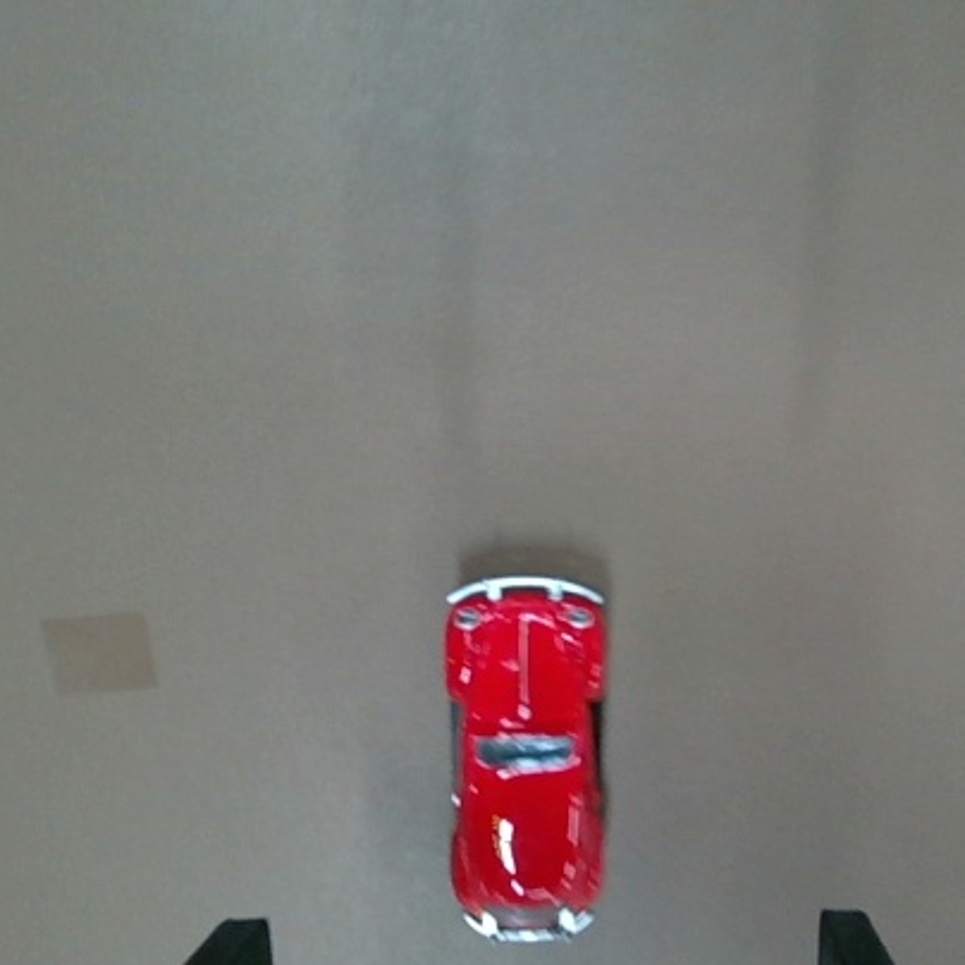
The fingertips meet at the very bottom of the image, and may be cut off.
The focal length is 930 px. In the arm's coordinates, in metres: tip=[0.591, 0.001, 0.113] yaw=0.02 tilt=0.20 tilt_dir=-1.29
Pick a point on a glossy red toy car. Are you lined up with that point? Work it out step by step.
Glossy red toy car: pixel (524, 638)
Going straight down, the gripper lands at: (553, 717)
Gap right in the picture ≈ -0.007 m
Gap up in the picture ≈ 0.021 m
Picture right, in the arm's axes = (cos(yaw), sin(yaw)) = (cos(0.02), sin(0.02)) = (1.000, 0.020)
Picture up, in the arm's axes = (-sin(yaw), cos(yaw)) = (-0.020, 1.000)
Move = gap right × picture right + gap up × picture up = -0.007 × (1.000, 0.020) + 0.021 × (-0.020, 1.000) = (-0.007, 0.021) m
Target = tip + move = (0.591, 0.001) + (-0.007, 0.021) = (0.584, 0.022) m
Distance to move = √((-0.007)² + 0.021²) = 0.022 m
Lined up (within 0.02 m)? 0.022 ≥ 0.02, so no
